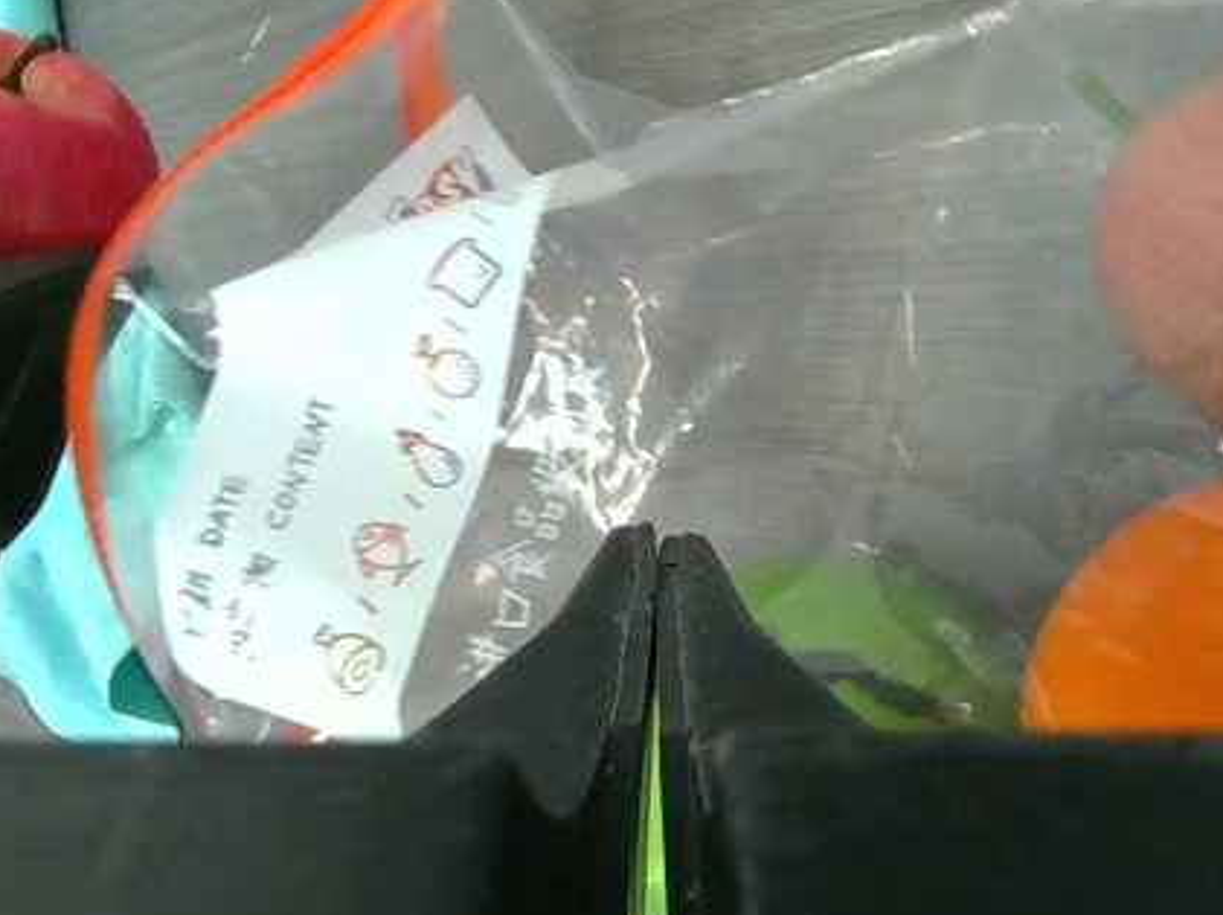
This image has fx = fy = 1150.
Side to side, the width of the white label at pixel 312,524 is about 5.0 centimeters.
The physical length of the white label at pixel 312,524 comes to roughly 10.8 centimeters.
